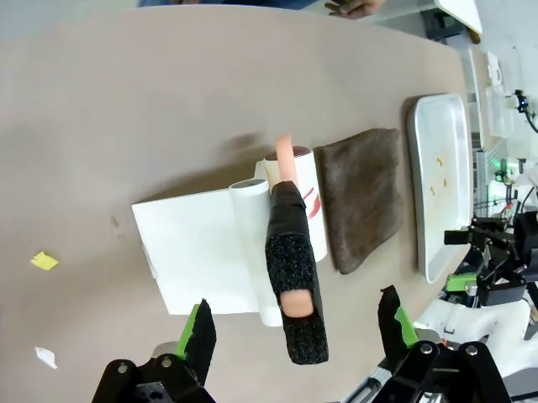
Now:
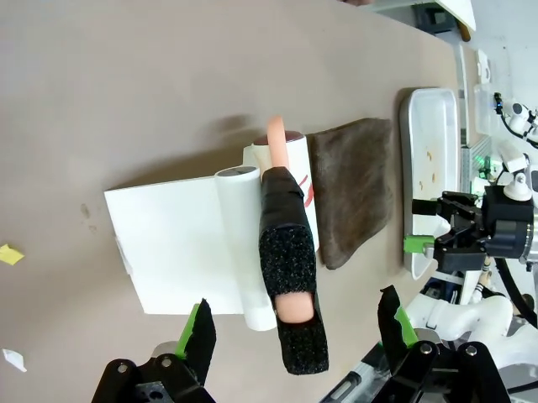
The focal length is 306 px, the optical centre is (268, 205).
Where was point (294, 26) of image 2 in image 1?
[299, 46]
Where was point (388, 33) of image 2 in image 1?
[392, 44]
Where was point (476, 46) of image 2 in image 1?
[485, 48]
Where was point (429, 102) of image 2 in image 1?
[437, 109]
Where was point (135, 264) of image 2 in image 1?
[160, 270]
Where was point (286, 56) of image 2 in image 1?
[292, 75]
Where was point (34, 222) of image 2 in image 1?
[67, 233]
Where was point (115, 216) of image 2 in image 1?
[141, 226]
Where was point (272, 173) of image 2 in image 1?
[280, 187]
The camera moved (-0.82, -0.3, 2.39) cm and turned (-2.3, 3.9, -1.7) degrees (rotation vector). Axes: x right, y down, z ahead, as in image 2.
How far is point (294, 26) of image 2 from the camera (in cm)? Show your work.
In image 1: (299, 46)
Lens distortion: too large to triangulate
Depth ≈ 28.0 cm
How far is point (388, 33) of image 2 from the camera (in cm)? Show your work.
In image 1: (392, 44)
Lens distortion: too large to triangulate
Depth ≈ 40.7 cm
